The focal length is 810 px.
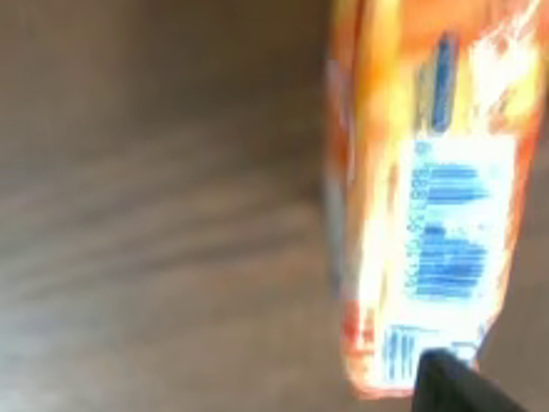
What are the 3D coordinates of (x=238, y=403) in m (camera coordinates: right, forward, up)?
(-0.010, 0.220, -0.051)

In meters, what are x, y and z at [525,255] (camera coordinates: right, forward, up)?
(0.056, 0.194, -0.011)

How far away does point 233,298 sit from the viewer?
7.98 inches

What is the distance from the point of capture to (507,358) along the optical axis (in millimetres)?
209

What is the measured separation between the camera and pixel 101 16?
0.546 feet

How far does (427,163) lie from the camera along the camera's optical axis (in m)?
0.12

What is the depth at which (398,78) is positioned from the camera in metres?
0.12

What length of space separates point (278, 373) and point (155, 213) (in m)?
0.06

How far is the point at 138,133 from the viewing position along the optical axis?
0.591 feet

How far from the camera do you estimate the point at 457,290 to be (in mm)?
135

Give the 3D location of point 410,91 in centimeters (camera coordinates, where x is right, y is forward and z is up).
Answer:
(1.9, 11.7, 1.7)

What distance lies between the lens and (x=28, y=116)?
0.586ft

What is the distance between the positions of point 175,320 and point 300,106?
0.07 meters

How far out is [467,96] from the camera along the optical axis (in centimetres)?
11.8

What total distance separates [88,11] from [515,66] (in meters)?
0.09

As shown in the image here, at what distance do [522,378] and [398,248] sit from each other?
9.8 cm

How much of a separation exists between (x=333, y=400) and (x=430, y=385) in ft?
0.42
